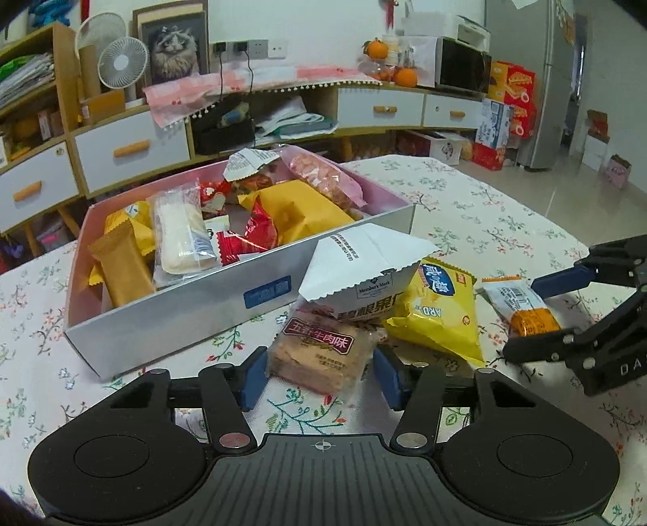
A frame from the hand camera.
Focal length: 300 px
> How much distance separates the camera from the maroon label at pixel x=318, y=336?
~14.8 cm.
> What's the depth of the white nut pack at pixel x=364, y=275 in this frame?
~13.6 cm.
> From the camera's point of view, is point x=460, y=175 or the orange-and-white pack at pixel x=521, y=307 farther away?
Point x=460, y=175.
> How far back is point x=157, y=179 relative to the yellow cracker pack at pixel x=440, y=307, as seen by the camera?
~68.4 cm.
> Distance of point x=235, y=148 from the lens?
~88.9 cm.
